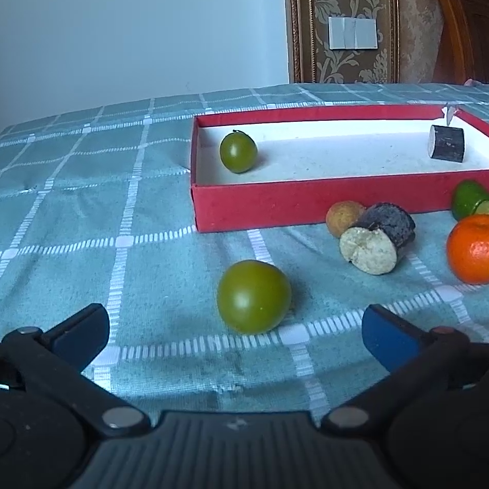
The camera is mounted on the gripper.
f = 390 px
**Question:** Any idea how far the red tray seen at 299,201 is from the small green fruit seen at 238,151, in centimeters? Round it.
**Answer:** about 9 centimeters

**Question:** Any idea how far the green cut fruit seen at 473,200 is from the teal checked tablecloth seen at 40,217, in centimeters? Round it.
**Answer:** about 33 centimeters

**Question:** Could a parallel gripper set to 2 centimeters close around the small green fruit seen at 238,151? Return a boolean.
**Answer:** false

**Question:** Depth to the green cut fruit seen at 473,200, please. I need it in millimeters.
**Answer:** about 225 millimeters

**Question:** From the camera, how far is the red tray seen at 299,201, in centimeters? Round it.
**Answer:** about 24 centimeters

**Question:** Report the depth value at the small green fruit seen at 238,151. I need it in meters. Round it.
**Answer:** about 0.32 meters

